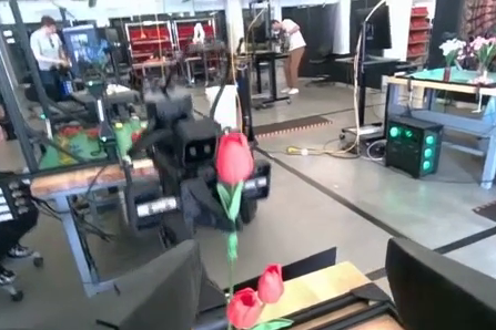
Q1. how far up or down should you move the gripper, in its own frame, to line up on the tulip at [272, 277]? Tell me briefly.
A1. 160 mm down in the wrist view.

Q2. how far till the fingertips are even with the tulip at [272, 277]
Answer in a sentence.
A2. I'd say 232 mm.

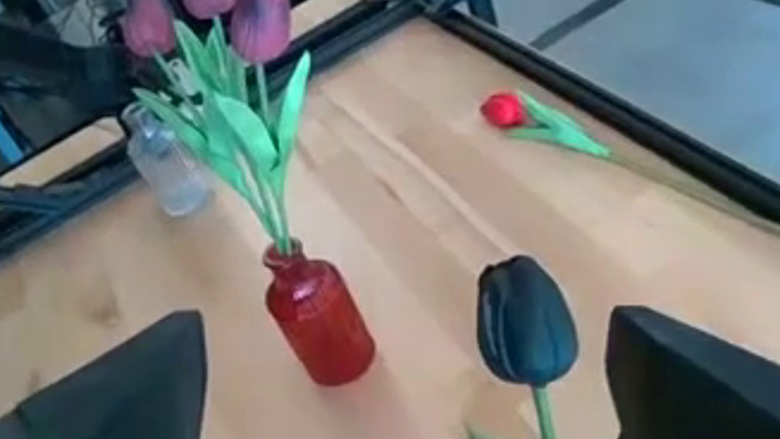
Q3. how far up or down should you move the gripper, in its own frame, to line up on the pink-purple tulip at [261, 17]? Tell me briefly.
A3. 12 mm up in the wrist view.

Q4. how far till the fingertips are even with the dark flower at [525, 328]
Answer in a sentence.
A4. I'd say 135 mm.

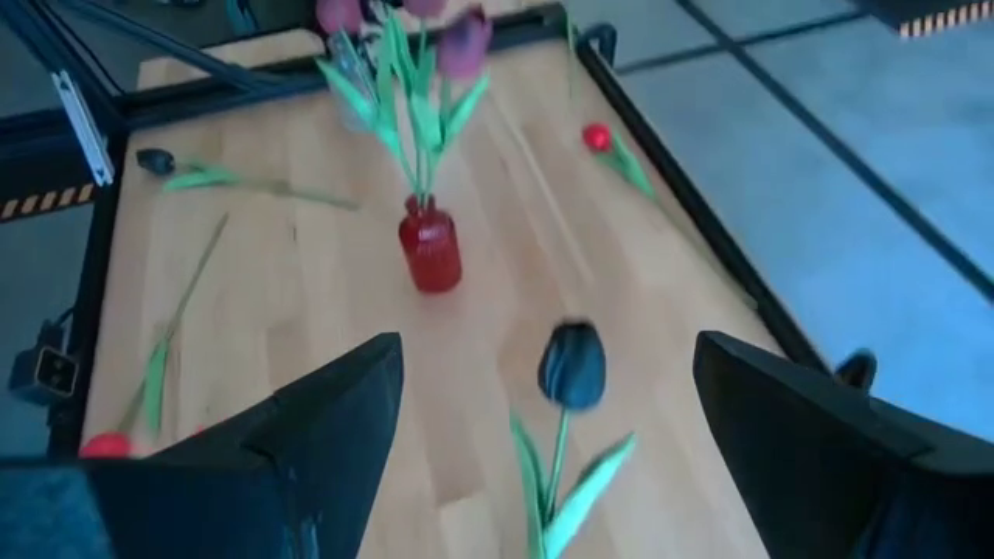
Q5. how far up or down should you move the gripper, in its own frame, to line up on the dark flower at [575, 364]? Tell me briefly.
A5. 71 mm down in the wrist view.

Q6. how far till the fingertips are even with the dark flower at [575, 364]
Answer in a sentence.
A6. I'd say 119 mm.

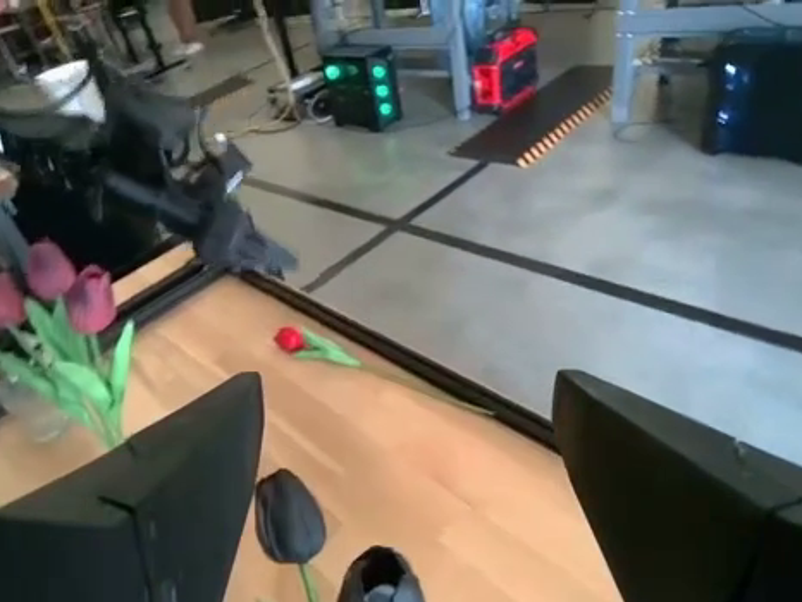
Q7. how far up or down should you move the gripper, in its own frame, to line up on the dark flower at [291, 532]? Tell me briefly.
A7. 139 mm down in the wrist view.

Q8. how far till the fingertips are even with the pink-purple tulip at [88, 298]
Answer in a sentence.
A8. I'd say 252 mm.

